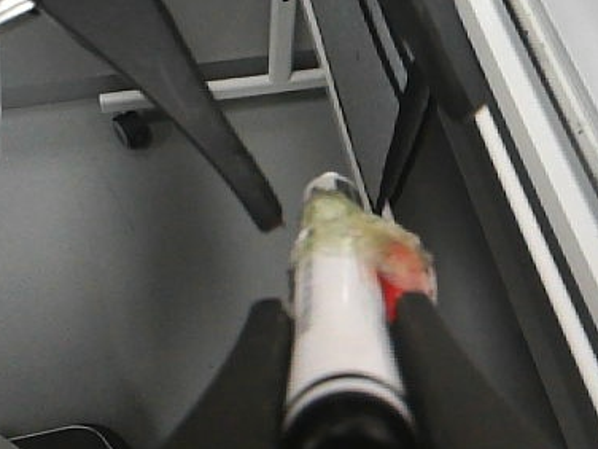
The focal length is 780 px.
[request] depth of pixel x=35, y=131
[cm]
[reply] 136.0 centimeters.
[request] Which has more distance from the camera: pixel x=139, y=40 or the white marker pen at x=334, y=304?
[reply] Pixel x=139, y=40.
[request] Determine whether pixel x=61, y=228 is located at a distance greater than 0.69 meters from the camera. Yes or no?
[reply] Yes.
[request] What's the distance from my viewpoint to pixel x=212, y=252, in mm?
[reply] 1270 millimeters.
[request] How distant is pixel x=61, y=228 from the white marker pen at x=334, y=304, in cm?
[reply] 123.3 centimeters.
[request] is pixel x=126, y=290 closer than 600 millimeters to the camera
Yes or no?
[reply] No.
